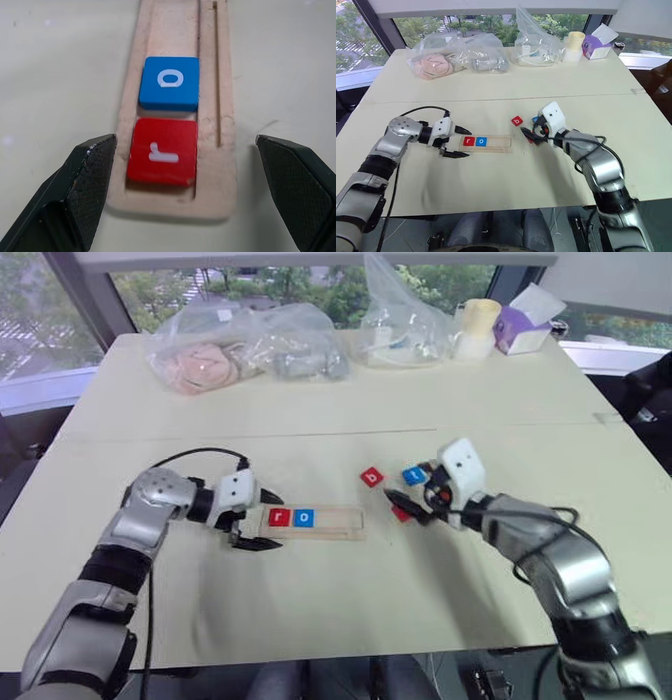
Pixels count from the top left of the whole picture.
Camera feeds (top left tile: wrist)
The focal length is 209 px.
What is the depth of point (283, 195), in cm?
7.8
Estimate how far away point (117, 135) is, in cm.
10.5
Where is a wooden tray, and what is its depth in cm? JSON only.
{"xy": [220, 174], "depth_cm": 9.6}
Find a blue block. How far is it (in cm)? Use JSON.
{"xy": [169, 83], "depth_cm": 11.2}
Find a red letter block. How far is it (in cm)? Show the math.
Location: (163, 151)
Edges: (130, 149), (196, 154)
Size in the image = sqrt((196 - 130)^2 + (154 - 149)^2) = 66 px
True size ≈ 3.1 cm
Distance = focal length * true size / size in the image = 209 * 3.1 / 66 = 9.8 cm
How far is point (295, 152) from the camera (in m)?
0.073
